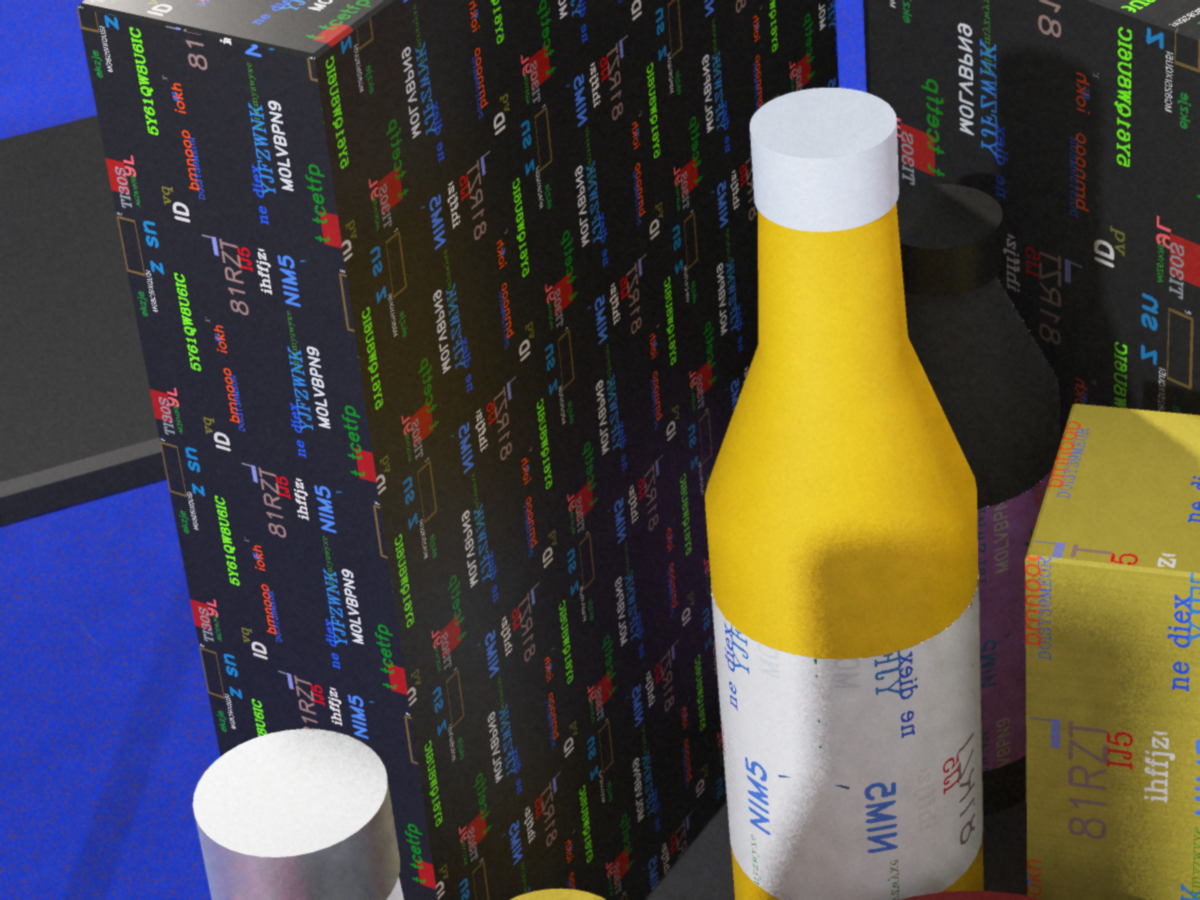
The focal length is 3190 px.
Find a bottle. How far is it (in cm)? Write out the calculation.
Location: (843, 545)
Edges: (705, 498), (976, 490)
Size in pixels = sqrt((976 - 705)**2 + (498 - 490)**2) = 271 px
Physical size ~ 5.9 cm
Depth = focal length * physical size / size in pixels = 3190 * 5.9 / 271 = 69.5 cm
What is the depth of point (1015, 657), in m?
0.80
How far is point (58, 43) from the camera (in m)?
3.31
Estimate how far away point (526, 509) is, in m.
0.70
